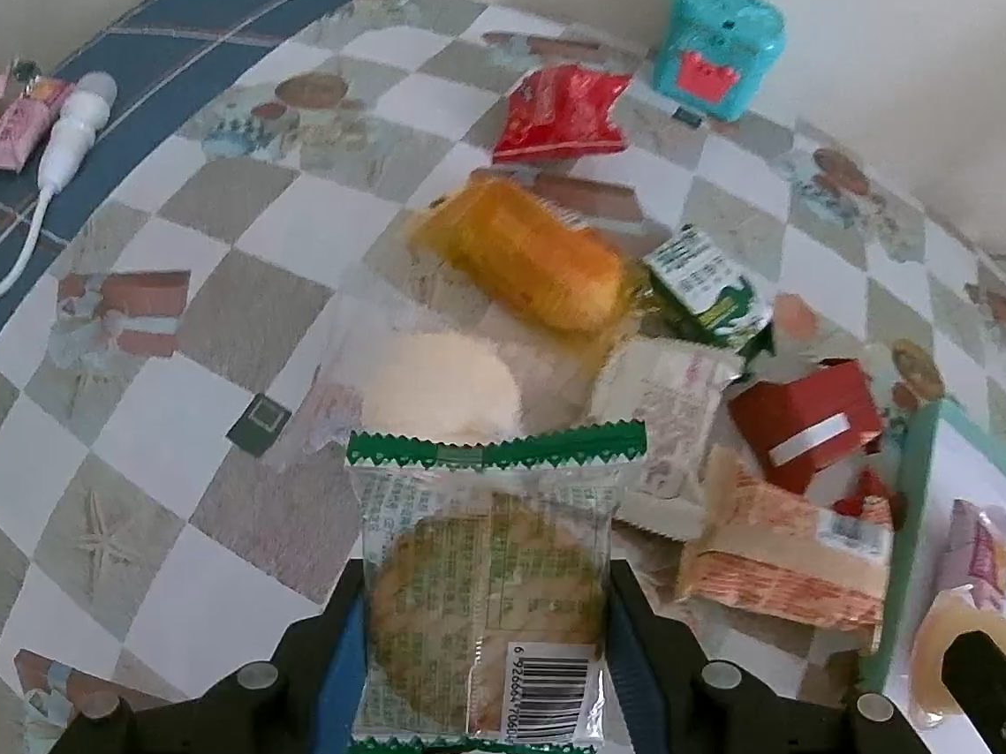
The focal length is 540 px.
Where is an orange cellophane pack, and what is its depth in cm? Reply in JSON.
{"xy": [555, 272], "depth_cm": 20.6}
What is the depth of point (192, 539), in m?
0.193
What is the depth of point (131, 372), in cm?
21.5
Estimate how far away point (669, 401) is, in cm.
20.6
